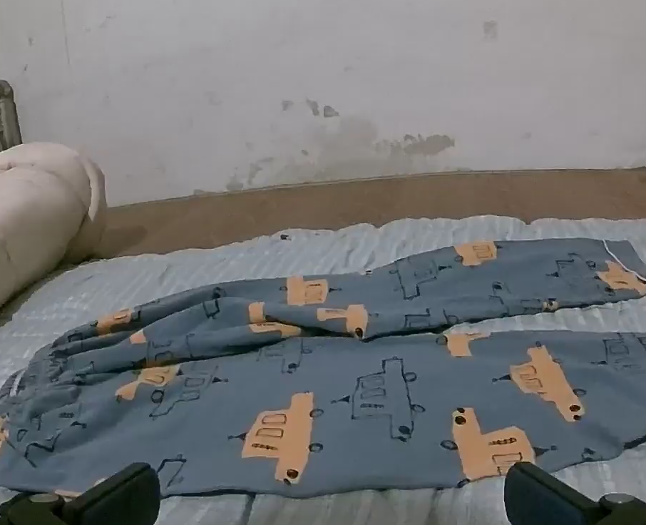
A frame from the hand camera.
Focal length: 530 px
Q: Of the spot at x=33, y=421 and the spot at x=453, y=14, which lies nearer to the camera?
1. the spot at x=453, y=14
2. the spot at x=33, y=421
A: 2
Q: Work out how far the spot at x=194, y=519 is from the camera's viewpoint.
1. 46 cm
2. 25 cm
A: 2
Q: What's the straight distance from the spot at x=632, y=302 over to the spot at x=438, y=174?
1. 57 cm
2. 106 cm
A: 2
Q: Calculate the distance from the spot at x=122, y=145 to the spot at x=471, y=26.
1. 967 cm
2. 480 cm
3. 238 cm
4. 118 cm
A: 4
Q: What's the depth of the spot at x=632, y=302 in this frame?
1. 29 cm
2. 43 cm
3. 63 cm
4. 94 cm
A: 2
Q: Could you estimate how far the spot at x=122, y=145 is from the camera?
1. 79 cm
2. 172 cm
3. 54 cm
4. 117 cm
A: 2
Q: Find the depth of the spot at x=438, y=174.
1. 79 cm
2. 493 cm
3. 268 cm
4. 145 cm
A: 4
